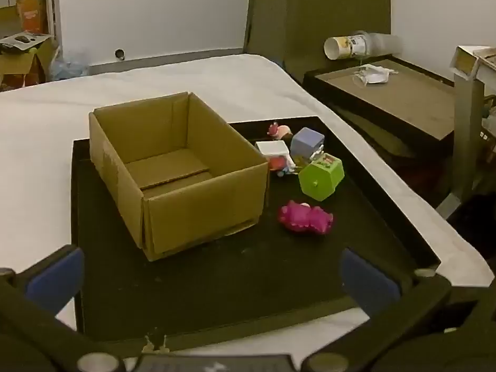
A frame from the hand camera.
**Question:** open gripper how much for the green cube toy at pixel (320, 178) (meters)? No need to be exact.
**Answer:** 0.07 m

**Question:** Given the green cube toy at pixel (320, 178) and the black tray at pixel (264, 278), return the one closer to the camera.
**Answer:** the black tray

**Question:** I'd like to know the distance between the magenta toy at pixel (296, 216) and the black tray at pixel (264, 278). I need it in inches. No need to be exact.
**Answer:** 4 in

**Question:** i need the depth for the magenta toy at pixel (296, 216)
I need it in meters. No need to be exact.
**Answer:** 0.49 m

